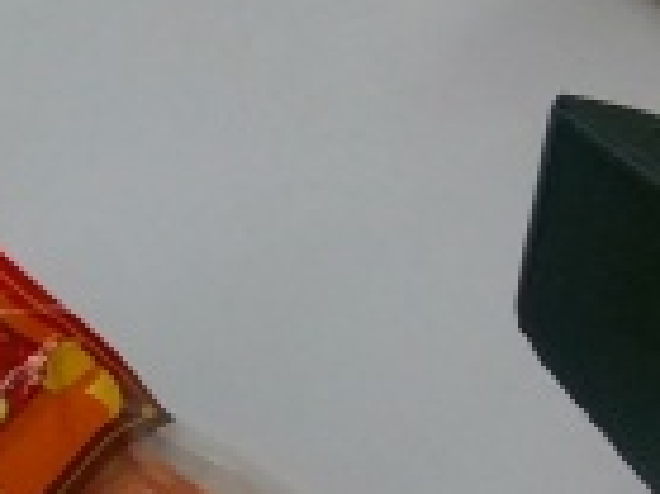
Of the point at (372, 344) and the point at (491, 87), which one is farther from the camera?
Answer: the point at (491, 87)
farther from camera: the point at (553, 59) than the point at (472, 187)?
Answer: yep
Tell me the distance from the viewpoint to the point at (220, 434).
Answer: approximately 0.252 m
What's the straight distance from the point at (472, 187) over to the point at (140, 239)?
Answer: approximately 0.107 m
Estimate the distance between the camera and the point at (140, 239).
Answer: approximately 0.285 m
